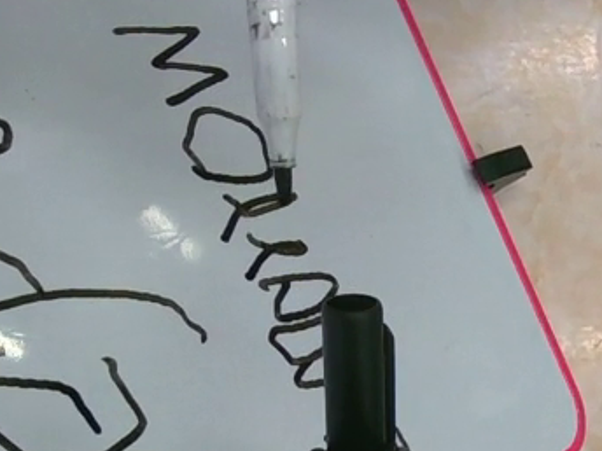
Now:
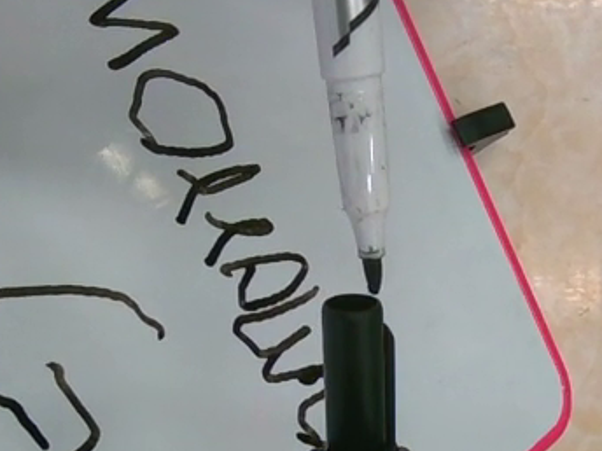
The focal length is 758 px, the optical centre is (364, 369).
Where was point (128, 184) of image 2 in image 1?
[179, 204]
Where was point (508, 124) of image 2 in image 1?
[525, 165]
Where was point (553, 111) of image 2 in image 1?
[569, 155]
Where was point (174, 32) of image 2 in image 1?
[224, 75]
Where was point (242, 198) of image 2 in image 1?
[279, 222]
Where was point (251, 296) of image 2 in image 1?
[285, 309]
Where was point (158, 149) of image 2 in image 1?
[207, 175]
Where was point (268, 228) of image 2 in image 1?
[303, 249]
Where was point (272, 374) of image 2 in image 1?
[303, 381]
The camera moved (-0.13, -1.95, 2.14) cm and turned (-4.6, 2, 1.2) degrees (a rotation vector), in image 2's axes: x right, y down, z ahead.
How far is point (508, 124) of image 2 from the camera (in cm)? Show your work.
Same point in image 1: (525, 165)
Lens distortion: small
Without the rotation = (525, 165) rotated by (4.6, -2, -1.2) degrees = (496, 97)
Parallax in y = 97 − 124 = -27 px
Pixels from centre = 97 − 369 = -272 px
Depth = (focal length × move down − pixels from centre × move ahead) ÷ parallax = (758 × (-1.95) − (-272) × 2.14) ÷ (-27) = (-1478.1 − (-582.08)) ÷ (-27) = -896.02 ÷ (-27) = 33.2 cm
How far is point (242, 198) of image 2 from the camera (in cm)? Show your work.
Same point in image 1: (279, 222)
Lens distortion: small
Without the rotation = (279, 222) rotated by (4.6, -2, -1.2) degrees = (246, 159)
Parallax in y = 159 − 198 = -39 px
Pixels from centre = 159 − 369 = -210 px
Depth = (focal length × move down − pixels from centre × move ahead) ÷ parallax = (758 × (-1.95) − (-210) × 2.14) ÷ (-39) = (-1478.1 − (-449.4)) ÷ (-39) = -1028.7 ÷ (-39) = 26.4 cm
